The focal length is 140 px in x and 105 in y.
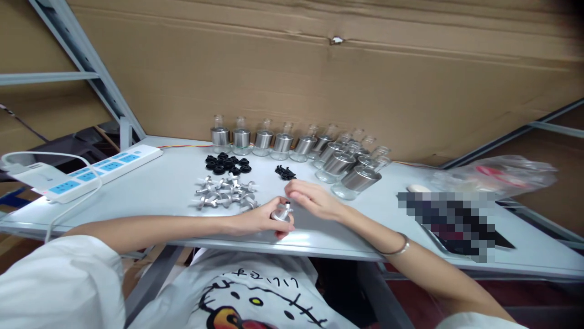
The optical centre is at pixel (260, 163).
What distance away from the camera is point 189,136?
1.847ft

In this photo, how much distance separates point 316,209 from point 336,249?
0.382 feet

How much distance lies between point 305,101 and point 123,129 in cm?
57.4

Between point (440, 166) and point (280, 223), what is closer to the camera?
point (280, 223)

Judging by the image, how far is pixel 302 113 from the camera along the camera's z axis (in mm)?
431

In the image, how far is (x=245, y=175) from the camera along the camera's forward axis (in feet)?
1.28

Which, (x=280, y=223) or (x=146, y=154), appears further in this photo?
(x=146, y=154)

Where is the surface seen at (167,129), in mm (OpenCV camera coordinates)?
(-368, -178, 568)

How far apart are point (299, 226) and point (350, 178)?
17.8 cm

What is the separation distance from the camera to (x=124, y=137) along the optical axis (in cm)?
46.3

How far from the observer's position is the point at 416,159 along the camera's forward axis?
51.9cm

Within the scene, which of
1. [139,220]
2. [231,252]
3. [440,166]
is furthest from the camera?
[440,166]

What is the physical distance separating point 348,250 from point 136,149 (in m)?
0.59

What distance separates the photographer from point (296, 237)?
265 mm

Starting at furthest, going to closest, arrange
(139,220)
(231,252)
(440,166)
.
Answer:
(440,166)
(231,252)
(139,220)

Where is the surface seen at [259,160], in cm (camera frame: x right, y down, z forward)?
(-0.3, -1.5, 46.4)

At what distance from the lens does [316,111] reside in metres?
0.42

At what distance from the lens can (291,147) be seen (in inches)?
18.59

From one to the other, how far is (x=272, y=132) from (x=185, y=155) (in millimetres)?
280

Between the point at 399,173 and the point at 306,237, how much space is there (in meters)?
0.45

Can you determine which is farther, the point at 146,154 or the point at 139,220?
the point at 146,154

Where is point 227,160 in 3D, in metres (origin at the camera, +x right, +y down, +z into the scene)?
(-0.090, -0.011, 0.387)

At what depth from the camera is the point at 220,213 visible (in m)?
0.30
